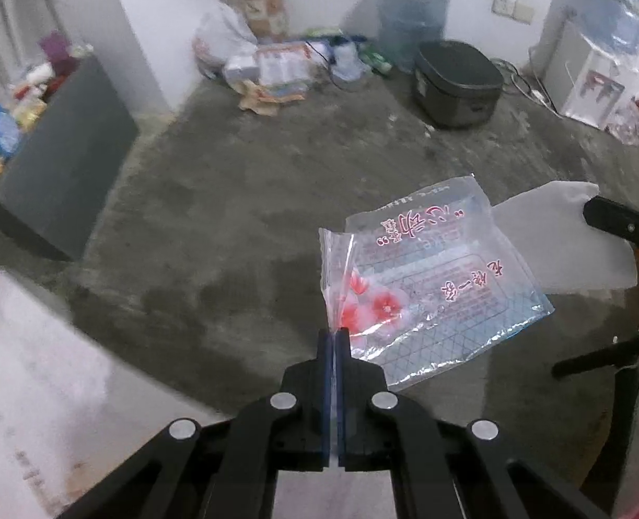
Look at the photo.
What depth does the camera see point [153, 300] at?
Around 736 mm.

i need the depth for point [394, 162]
Maybe 839 mm.

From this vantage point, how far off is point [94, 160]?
That's 807 mm.

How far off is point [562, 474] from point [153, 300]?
They're about 1097 mm apart.

